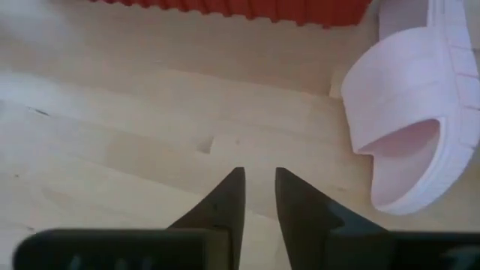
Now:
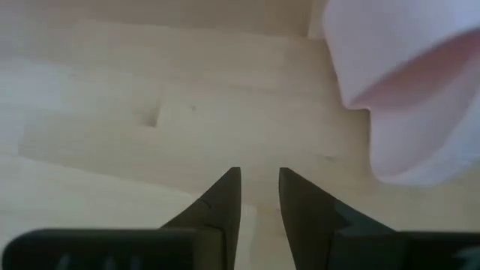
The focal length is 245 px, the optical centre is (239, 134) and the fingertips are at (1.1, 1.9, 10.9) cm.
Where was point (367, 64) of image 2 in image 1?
[372, 125]
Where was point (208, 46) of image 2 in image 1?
[252, 96]
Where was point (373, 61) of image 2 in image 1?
[376, 124]
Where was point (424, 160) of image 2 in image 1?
[407, 194]
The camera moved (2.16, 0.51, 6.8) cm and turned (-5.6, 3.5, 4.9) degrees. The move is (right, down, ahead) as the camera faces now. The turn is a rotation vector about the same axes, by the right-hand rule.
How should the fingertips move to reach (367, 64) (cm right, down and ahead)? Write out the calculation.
Match in image 1: (372, 125)
Lens distortion: small
With the camera's turn undone = (372, 125) rotated by (5.6, -3.5, -4.9) degrees = (352, 91)
Shift in y = 91 − 64 = 27 px
Pixels from centre = 91 − 134 = -43 px
Depth = (focal length × move down − pixels from centre × move ahead) ÷ shift = (245 × 0.51 − (-43) × 6.8) ÷ 27 = (124.95 − (-292.4)) ÷ 27 = 417.35 ÷ 27 = 15.5 cm
Right of the camera = (x − centre x) × depth ÷ focal length = (367 − 239) × 15.5 ÷ 245 = 8.1 cm
Down from the camera = (y − centre y) × depth ÷ focal length = (64 − 134) × 15.5 ÷ 245 = -4.4 cm
From the fingertips = (right, down, depth) − fingertips = (8.1, -4.4, 15.5) − (1.1, 1.9, 10.9) = (7.0, -6.3, 4.6) cm
Between the fingers? no
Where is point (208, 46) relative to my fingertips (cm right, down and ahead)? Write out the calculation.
Match in image 1: (252, 96)
Lens distortion: small
With the camera's turn undone = (252, 96) rotated by (5.6, -3.5, -4.9) degrees = (233, 71)
Shift in x = 233 − 208 = 25 px
Pixels from centre = 233 − 239 = -6 px
Depth = (focal length × move right − pixels from centre × move ahead) ÷ shift = (245 × 2.16 − (-6) × 6.8) ÷ 25 = (529.2 − (-40.8)) ÷ 25 = 570 ÷ 25 = 22.8 cm
Right of the camera = (x − centre x) × depth ÷ focal length = (208 − 239) × 22.8 ÷ 245 = -2.9 cm
Down from the camera = (y − centre y) × depth ÷ focal length = (46 − 134) × 22.8 ÷ 245 = -8.2 cm
From the fingertips = (right, down, depth) − fingertips = (-2.9, -8.2, 22.8) − (1.1, 1.9, 10.9) = (-4.0, -10.1, 11.9) cm
Between the fingers? no
